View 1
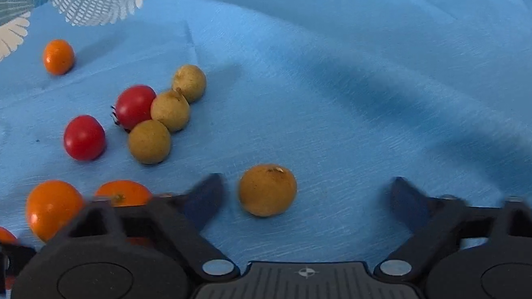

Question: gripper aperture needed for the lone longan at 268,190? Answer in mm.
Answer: Roughly 28 millimetres

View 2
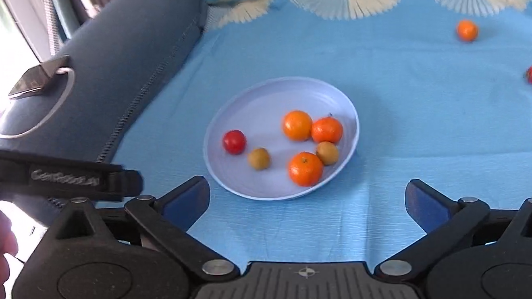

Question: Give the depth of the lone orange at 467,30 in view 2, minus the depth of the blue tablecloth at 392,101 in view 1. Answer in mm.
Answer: 269 millimetres

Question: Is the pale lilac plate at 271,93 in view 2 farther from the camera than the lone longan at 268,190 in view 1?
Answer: Yes

